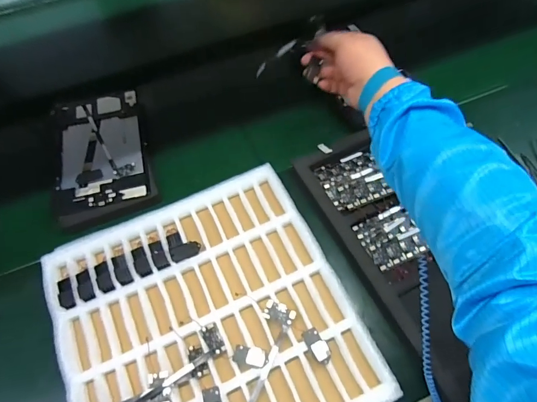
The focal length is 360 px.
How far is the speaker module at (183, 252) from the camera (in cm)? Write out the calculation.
Edge pixels: (170, 256), (200, 245)
Real size ≈ 4.4 cm
Size in pixels = √((200 - 170)² + (256 - 245)²) = 32 px
Distance from the camera = focal length · real size / size in pixels = 360 · 4.4 / 32 = 49.5 cm
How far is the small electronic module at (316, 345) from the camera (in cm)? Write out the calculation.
Edge pixels: (306, 330), (328, 361)
Real size ≈ 4.5 cm
Size in pixels = √((328 - 306)² + (361 - 330)²) = 38 px
Distance from the camera = focal length · real size / size in pixels = 360 · 4.5 / 38 = 42.6 cm
